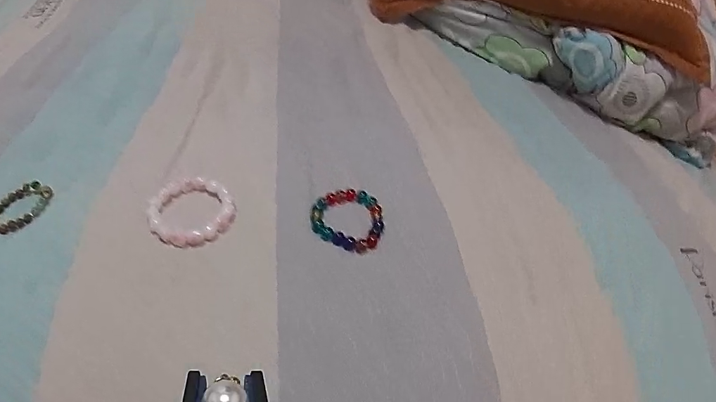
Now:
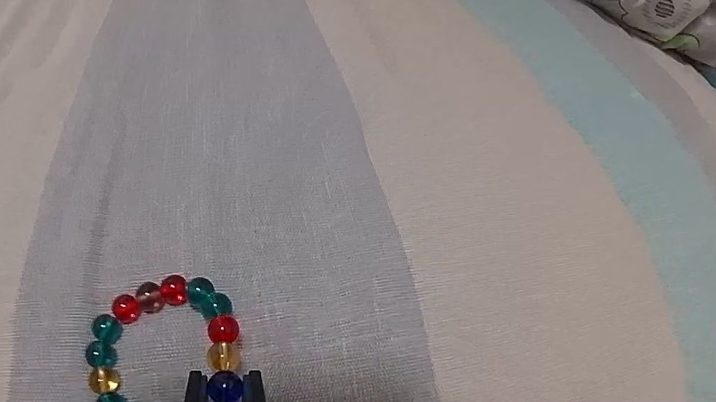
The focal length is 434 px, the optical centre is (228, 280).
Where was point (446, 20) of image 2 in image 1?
[469, 112]
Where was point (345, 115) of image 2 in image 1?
[413, 152]
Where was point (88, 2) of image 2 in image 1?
[262, 71]
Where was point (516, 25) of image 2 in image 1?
[513, 117]
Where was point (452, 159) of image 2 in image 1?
[463, 175]
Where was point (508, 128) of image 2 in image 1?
[494, 167]
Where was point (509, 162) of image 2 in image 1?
[492, 180]
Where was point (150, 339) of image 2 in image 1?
[340, 214]
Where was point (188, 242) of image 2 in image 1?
[350, 186]
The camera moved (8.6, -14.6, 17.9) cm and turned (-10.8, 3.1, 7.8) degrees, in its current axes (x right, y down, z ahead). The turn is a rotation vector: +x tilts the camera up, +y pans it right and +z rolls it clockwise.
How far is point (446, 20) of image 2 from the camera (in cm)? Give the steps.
In image 1: (469, 112)
Lens distortion: too large to triangulate
Estimated depth ≈ 25.2 cm
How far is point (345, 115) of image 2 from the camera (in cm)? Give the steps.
In image 1: (413, 152)
Lens distortion: too large to triangulate
Estimated depth ≈ 19.6 cm
